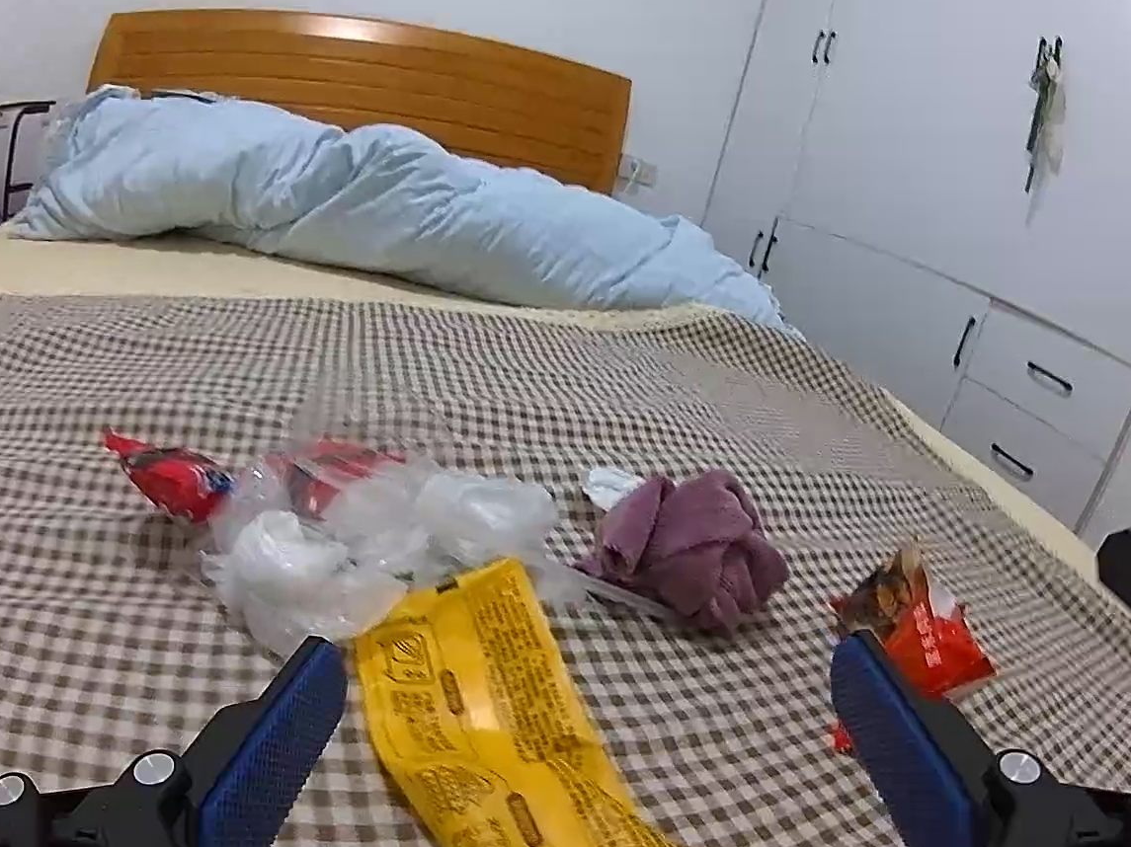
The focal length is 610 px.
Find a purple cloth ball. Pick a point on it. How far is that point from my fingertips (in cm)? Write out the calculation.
Where the fingertips would meet: at (583, 630), depth ≈ 13.1 cm
Purple cloth ball: at (690, 549), depth ≈ 29.7 cm
Ahead = object depth − fingertip depth = 29.7 − 13.1 = 16.6 cm
Right of the fingertips ≈ 5.3 cm
Down from the fingertips ≈ 0.3 cm
Total distance = √(ahead² + right² + down²) = √(16.6² + 5.3² + 0.3²) = 17.4 cm
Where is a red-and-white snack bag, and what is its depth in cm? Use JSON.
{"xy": [922, 625], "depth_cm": 24.3}
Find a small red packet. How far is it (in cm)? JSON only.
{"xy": [175, 479], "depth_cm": 23.3}
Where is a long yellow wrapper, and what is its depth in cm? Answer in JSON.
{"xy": [555, 803], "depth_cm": 16.4}
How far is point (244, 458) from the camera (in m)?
0.33
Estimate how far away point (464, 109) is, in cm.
158.4
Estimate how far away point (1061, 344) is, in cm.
96.2
